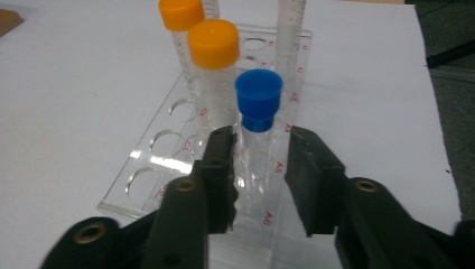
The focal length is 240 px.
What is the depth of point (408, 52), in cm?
26.4
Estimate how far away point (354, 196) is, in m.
0.07
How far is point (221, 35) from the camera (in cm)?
9.5
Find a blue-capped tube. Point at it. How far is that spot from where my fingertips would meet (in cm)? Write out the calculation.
Where the fingertips would meet: at (256, 148), depth ≈ 11.2 cm
Blue-capped tube: at (258, 119), depth ≈ 8.7 cm
Forward = object depth - fingertip depth = 8.7 - 11.2 = -2.5 cm
Right of the fingertips ≈ -0.1 cm
Down from the fingertips ≈ -1.2 cm
Total distance = sqrt(forward^2 + right^2 + down^2) = sqrt((-2.5)^2 + (-0.1)^2 + (-1.2)^2) = 2.8 cm
